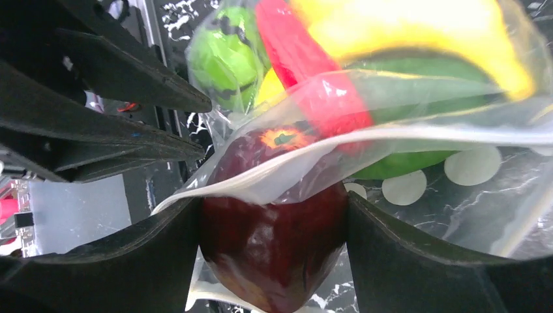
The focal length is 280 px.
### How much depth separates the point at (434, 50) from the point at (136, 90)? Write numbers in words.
three centimetres

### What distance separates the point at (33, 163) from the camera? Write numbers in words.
thirteen centimetres

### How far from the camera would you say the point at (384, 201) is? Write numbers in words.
twenty-one centimetres

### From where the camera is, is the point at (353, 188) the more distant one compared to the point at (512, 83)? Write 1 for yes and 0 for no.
1

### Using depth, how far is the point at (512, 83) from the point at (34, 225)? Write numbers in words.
eighty-one centimetres

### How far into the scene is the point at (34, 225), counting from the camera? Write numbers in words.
sixty centimetres

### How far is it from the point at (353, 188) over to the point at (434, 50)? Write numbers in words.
eleven centimetres

